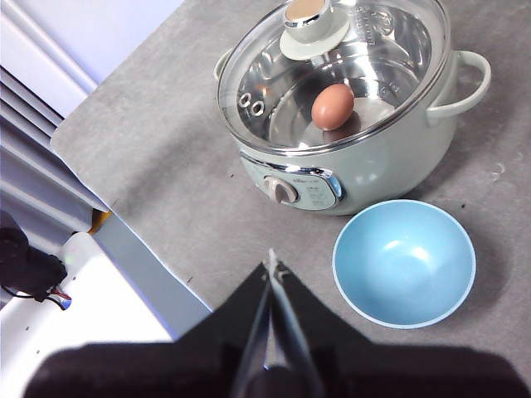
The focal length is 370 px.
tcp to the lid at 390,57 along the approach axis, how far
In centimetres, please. It's 35.5cm.
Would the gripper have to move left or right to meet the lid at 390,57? Should be right.
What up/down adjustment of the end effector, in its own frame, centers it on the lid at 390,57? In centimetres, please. The gripper should go 6.7cm up.
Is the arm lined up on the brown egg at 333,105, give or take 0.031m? no
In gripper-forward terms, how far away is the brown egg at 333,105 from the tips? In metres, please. It's 0.310m.
